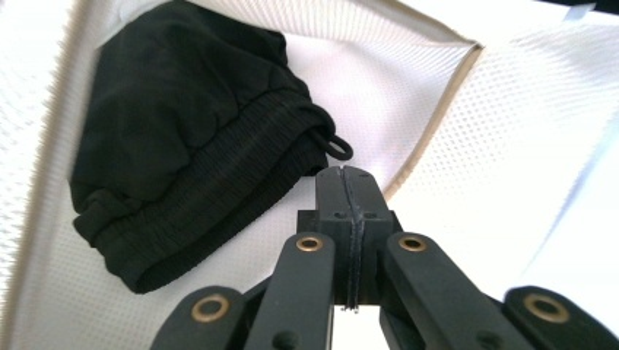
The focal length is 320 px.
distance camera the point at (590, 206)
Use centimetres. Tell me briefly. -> Looking through the camera, the point at (590, 206) is about 19.5 centimetres away.
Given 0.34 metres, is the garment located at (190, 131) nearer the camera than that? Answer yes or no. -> yes
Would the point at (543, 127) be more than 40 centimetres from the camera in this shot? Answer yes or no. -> no
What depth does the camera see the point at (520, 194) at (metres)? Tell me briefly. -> The point at (520, 194) appears at a camera distance of 0.204 metres.
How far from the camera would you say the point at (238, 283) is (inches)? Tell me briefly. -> The camera is separated from the point at (238, 283) by 7.6 inches.
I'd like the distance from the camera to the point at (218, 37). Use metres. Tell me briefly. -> In this image, the depth of the point at (218, 37) is roughly 0.233 metres.
